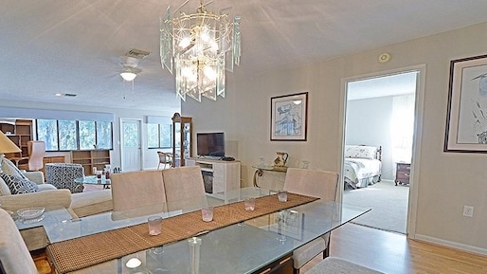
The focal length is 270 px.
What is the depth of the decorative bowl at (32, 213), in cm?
213.9
